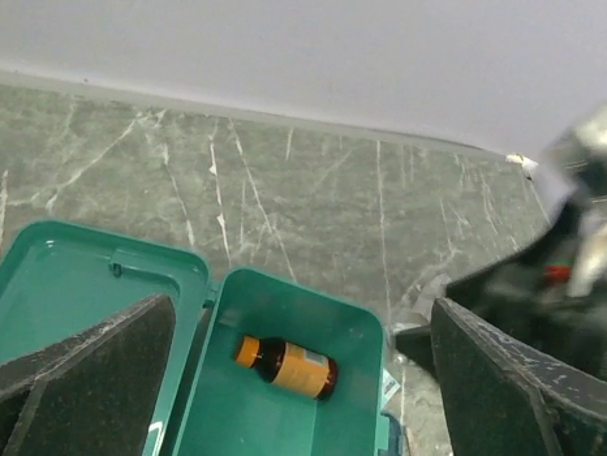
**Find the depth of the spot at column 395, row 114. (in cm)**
Approximately 81.0 cm.

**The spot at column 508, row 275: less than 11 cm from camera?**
No.

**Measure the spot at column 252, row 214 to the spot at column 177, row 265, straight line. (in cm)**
Approximately 20.3 cm.

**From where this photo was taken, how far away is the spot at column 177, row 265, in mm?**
Approximately 434 mm.

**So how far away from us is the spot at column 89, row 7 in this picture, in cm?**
Approximately 55.8 cm.

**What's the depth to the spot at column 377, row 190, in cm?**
Approximately 74.2 cm.

